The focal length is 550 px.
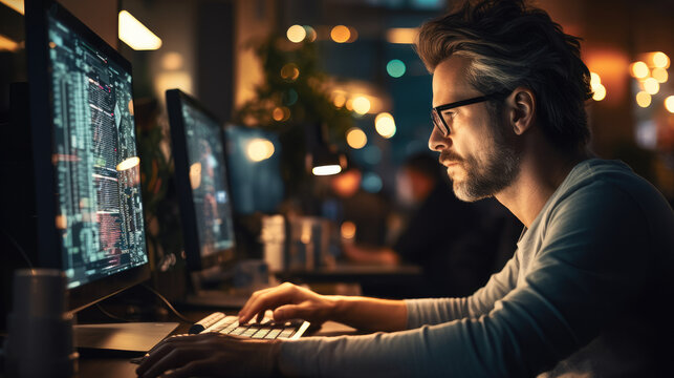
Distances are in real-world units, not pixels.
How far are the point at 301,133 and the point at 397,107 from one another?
6539 mm

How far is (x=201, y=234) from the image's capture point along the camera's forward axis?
141 centimetres

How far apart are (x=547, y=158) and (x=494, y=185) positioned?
0.13 metres

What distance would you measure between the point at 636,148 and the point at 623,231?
5.28m

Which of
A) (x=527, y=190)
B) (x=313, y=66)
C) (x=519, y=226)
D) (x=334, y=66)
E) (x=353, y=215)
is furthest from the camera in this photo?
(x=334, y=66)

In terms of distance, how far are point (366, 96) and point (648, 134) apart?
350 centimetres

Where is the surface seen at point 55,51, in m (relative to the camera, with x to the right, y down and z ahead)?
(-0.40, -0.19, 0.78)

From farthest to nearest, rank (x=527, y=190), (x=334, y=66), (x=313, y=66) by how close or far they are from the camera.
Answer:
(x=334, y=66), (x=313, y=66), (x=527, y=190)

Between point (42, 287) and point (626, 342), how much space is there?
0.96 m

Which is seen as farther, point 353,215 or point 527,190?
point 353,215

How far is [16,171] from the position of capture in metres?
0.99

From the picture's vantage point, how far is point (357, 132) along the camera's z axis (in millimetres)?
8102

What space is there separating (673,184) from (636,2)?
221cm

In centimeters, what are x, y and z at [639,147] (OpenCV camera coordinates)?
(308, -42, 556)

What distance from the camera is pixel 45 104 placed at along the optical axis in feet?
2.42

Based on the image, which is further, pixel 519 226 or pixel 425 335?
pixel 519 226

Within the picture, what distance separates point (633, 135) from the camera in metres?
6.25

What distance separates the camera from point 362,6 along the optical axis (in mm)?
7973

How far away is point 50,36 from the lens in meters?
0.77

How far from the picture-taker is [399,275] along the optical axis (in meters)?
3.07

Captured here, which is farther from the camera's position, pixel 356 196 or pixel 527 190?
pixel 356 196

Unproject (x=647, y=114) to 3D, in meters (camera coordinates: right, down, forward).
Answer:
(3.75, -0.89, 6.61)

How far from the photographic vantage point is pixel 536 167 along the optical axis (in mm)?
1231
